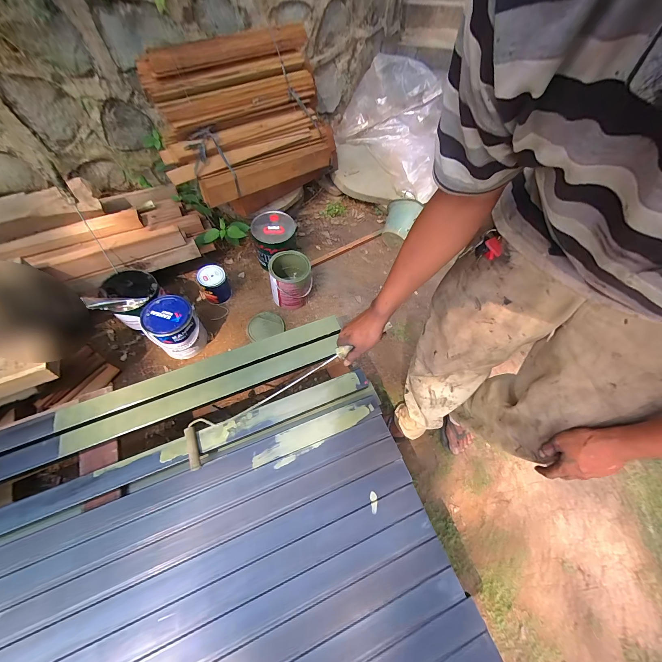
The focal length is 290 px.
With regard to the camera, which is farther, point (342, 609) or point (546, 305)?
point (342, 609)

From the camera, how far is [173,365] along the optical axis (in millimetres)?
1102

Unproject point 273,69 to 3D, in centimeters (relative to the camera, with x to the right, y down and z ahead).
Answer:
(-22.6, -103.7, 114.2)

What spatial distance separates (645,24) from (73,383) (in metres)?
1.446

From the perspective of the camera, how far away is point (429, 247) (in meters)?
0.454

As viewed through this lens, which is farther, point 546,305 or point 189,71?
point 189,71

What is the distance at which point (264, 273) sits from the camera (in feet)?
4.415

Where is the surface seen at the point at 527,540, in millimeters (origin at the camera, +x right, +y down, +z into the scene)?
(621, 660, 909)

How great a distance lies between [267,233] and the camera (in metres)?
1.199

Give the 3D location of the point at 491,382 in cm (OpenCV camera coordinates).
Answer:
(41.4, 13.2, 74.2)

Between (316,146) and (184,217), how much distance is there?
65.5cm

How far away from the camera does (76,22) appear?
2.983 feet

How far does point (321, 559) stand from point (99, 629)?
0.448m

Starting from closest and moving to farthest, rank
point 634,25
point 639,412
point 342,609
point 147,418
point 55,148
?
point 634,25, point 639,412, point 342,609, point 147,418, point 55,148

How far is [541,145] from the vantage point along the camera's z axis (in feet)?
0.752

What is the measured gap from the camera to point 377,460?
29.04 inches

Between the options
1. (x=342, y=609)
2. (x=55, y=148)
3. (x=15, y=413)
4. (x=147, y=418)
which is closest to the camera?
(x=342, y=609)

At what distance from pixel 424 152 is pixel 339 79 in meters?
0.683

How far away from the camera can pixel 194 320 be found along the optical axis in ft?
3.403

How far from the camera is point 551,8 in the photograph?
0.519 feet

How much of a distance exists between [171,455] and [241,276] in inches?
32.50

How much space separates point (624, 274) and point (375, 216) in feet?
4.853

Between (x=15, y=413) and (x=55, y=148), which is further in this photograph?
(x=55, y=148)
